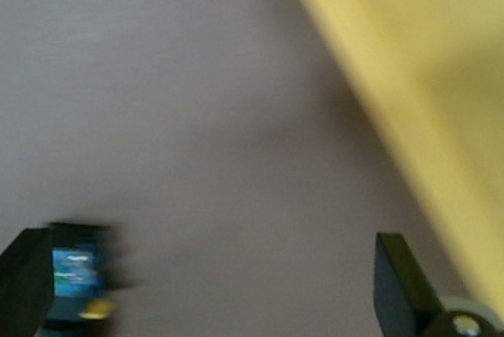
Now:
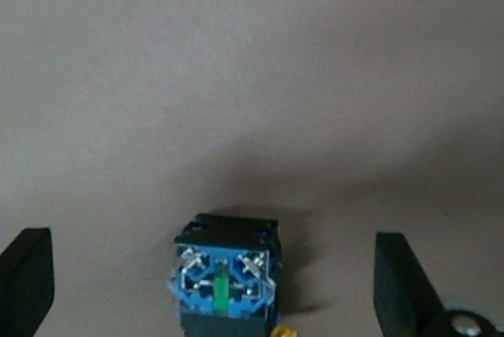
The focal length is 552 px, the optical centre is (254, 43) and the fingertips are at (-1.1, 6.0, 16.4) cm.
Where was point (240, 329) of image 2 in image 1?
[67, 304]
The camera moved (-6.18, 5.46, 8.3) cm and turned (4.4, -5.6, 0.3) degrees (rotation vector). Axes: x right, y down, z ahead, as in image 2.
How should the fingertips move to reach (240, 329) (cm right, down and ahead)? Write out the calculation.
Same point in image 1: (67, 304)
Lens distortion: small
Corrected for the turn = (67, 304) rotated by (-4.4, 5.6, -0.3) degrees = (121, 350)
Shift in x = 121 - 240 = -119 px
Pixels from centre = 121 - 254 = -133 px
Depth = (focal length * move right - pixels from centre * move ahead) / shift = (552 * (-6.18) - (-133) * 8.3) / (-119) = (-3411.36 - (-1103.9)) / (-119) = -2307.46 / (-119) = 19.4 cm
Right of the camera = (x - centre x) * depth / focal length = (240 - 254) * 19.4 / 552 = -0.5 cm
Down from the camera = (y - centre y) * depth / focal length = (329 - 43) * 19.4 / 552 = 10.1 cm
Offset = (right, down, depth) - fingertips = (-0.5, 10.1, 19.4) - (-1.1, 6.0, 16.4) = (0.6, 4.1, 3.0) cm
Would the fingertips close on that exact spot? no
